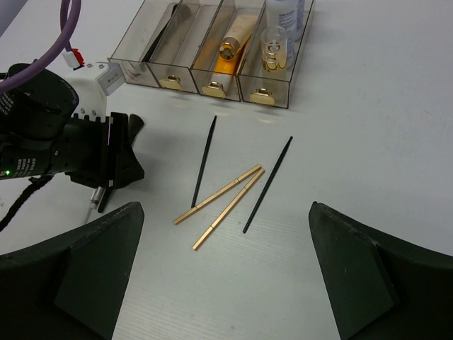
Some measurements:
the taller white bottle located at 280,10 lateral side relative to the gripper ... Right.
forward distance from the jaw tips along the gripper's pointing direction to the taller white bottle located at 280,10 ... 33.0 cm.
